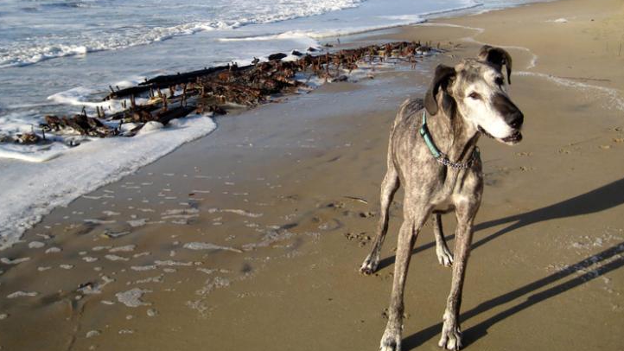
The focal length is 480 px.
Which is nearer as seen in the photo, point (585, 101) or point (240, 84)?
point (585, 101)

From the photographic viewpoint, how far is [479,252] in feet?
14.8

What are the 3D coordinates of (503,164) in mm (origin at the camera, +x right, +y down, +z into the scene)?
(2505, -141, 6290)

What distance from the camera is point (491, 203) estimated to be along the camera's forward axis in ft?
17.8

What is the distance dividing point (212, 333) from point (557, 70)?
1057 cm

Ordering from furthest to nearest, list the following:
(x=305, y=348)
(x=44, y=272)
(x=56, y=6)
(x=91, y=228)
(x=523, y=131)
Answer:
(x=56, y=6)
(x=523, y=131)
(x=91, y=228)
(x=44, y=272)
(x=305, y=348)

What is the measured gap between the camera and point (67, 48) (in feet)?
41.0

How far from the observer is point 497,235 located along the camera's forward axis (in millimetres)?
4793

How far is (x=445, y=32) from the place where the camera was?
18.3m

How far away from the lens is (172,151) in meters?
6.91

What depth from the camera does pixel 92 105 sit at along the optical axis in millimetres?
8409

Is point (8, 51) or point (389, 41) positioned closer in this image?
point (8, 51)

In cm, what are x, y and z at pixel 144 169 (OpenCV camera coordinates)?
(-214, -8, 620)

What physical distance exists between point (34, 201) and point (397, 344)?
10.9 feet

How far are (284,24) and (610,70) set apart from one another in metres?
14.3

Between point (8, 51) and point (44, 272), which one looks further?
point (8, 51)

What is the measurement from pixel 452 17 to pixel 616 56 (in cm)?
1208

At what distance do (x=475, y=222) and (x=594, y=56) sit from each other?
9385 millimetres

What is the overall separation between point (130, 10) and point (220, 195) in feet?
58.7

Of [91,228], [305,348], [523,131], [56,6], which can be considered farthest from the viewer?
[56,6]

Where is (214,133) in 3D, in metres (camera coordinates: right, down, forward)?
(-1.57, -0.68, 7.82)

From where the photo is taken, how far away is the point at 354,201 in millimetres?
5503

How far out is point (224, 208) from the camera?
17.3 ft
